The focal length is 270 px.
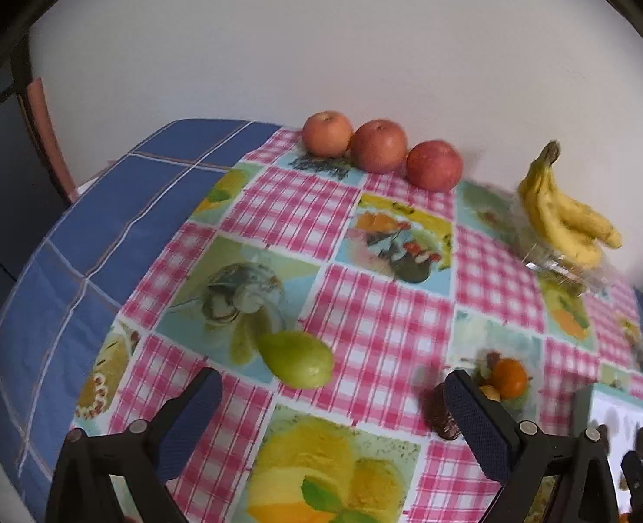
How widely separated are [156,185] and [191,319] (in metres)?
0.224

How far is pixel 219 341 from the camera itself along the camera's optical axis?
18.8 cm

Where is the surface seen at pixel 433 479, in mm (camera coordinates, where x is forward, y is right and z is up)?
(130, 80, -153)

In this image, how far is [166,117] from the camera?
453 millimetres

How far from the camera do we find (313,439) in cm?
15.0

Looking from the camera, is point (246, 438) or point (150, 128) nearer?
point (246, 438)

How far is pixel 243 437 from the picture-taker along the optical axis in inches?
5.78

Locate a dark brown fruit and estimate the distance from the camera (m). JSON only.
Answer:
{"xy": [443, 418], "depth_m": 0.143}

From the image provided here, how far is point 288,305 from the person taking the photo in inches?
8.32

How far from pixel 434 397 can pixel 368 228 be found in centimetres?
16.8

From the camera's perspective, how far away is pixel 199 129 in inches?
16.28

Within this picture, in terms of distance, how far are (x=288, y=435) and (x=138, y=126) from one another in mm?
703

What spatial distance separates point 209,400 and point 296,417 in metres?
0.094

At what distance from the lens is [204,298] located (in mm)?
210

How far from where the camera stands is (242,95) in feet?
1.294

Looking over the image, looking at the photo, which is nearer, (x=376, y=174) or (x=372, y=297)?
(x=372, y=297)

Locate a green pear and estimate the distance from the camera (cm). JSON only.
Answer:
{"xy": [295, 358], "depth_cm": 15.5}

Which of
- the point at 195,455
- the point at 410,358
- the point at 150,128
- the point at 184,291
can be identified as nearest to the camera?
the point at 195,455

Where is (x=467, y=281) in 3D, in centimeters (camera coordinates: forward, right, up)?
(23.2, 14.2, -1.7)
